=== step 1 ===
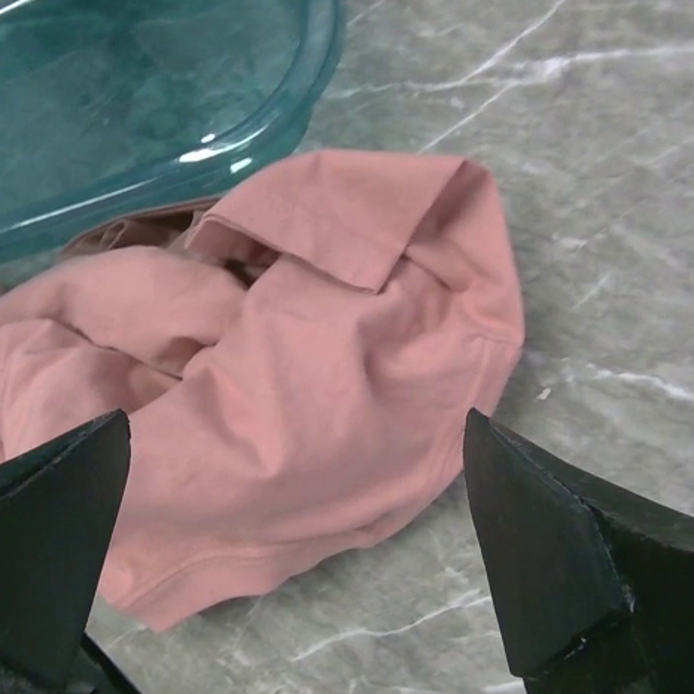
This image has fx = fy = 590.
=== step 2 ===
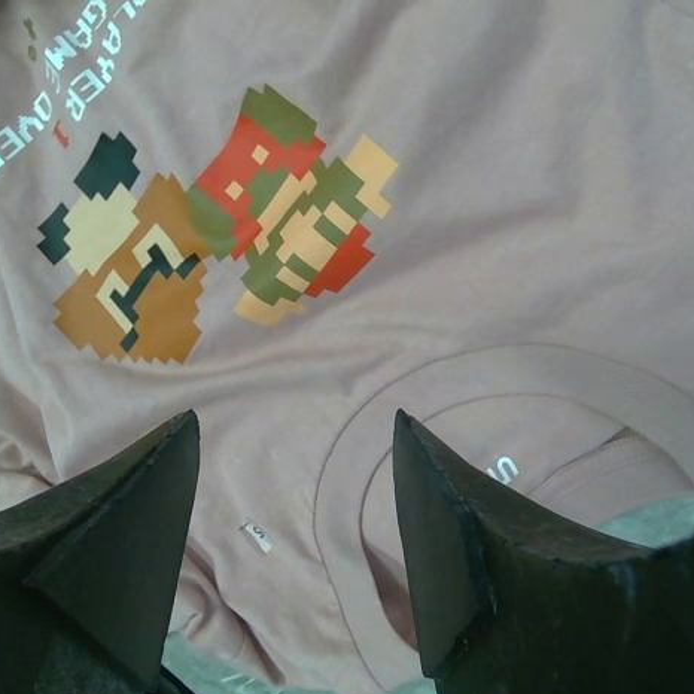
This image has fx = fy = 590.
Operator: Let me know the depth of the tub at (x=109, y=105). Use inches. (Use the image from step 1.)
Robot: Depth: 15.6 inches.
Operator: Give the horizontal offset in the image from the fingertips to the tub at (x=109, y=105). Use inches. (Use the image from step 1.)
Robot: For the tub at (x=109, y=105): 5.4 inches left.
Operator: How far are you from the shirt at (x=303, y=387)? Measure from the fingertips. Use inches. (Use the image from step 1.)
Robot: Around 4.3 inches to the shirt at (x=303, y=387).
